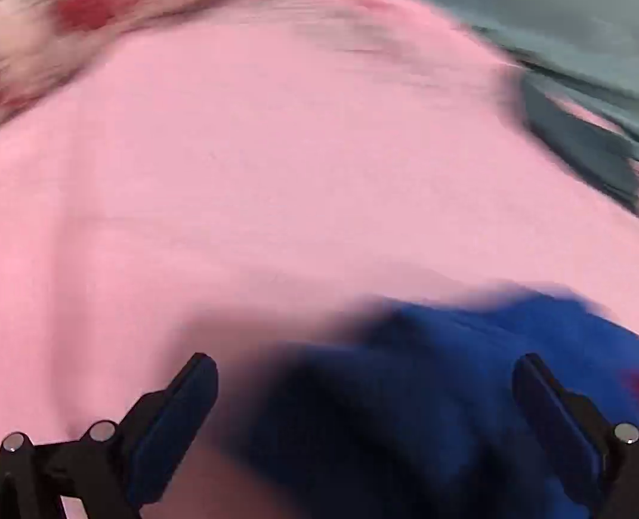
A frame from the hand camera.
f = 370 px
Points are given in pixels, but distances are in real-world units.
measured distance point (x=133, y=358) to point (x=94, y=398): 2.4 centimetres
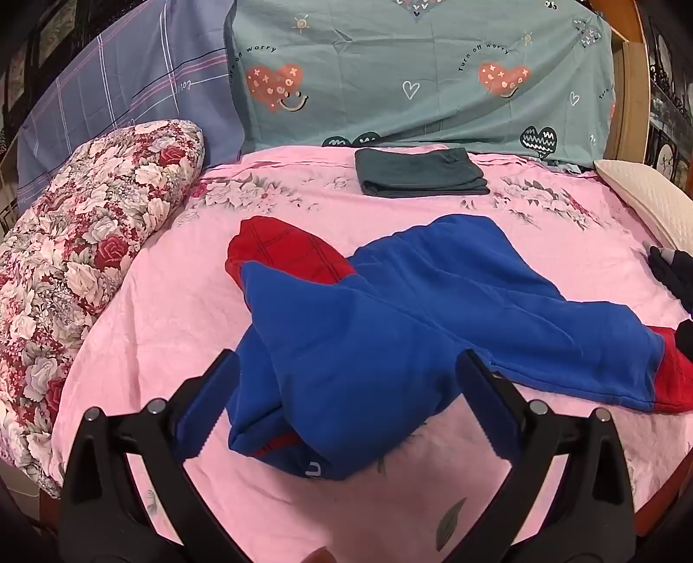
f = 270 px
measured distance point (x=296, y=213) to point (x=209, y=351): 26.5 centimetres
